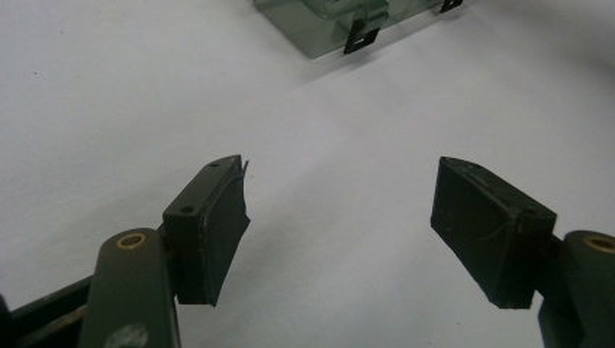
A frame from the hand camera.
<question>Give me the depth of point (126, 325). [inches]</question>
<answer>Around 1.9 inches.</answer>
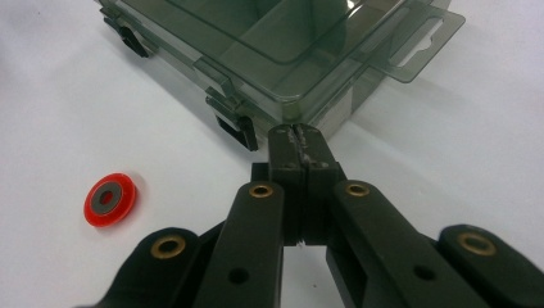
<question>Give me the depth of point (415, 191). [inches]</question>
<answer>Around 4.7 inches.</answer>
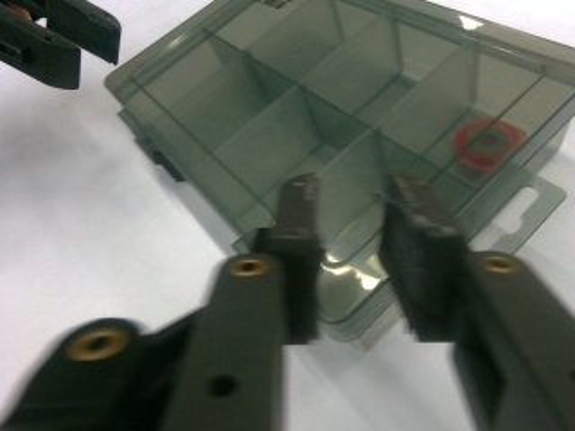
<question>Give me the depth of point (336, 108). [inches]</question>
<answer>Around 6.5 inches.</answer>
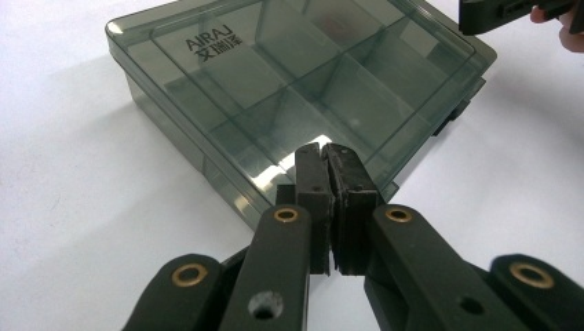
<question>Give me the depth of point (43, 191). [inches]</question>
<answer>Around 5.2 inches.</answer>
